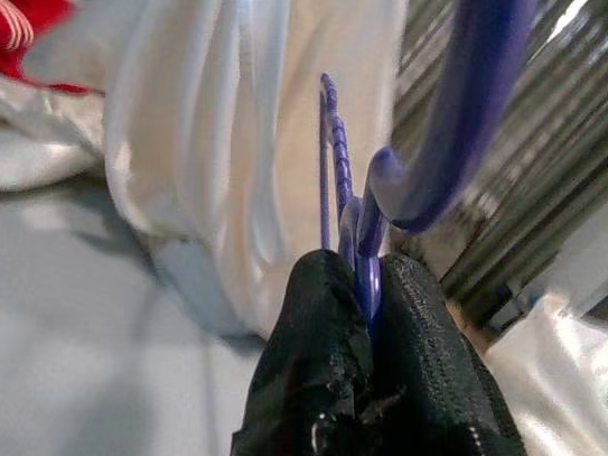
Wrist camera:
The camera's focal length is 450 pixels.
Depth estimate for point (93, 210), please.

35 centimeters

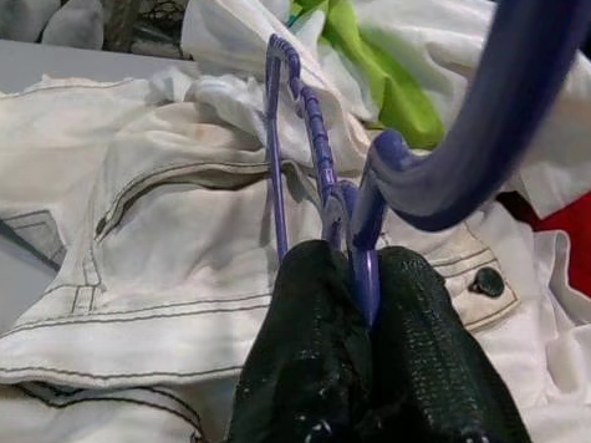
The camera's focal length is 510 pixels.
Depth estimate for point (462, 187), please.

6 centimeters

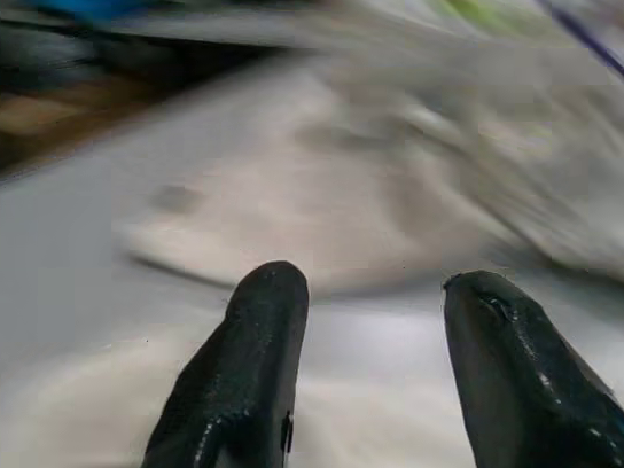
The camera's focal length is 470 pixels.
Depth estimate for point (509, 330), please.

7 centimeters

